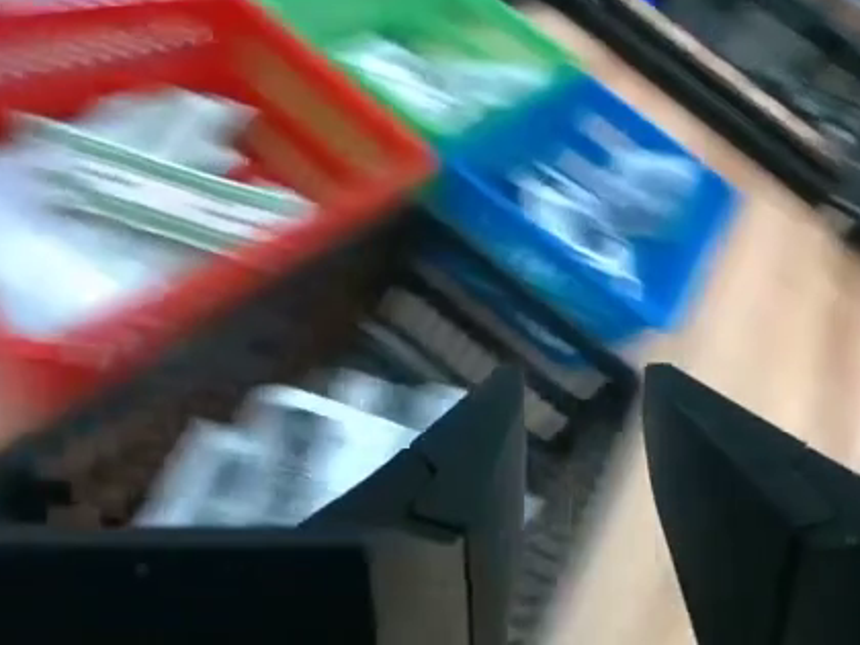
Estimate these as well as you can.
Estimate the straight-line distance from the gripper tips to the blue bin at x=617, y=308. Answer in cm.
Approximately 14.4 centimetres.
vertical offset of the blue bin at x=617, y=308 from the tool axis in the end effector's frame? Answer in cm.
Down: 3.9 centimetres.
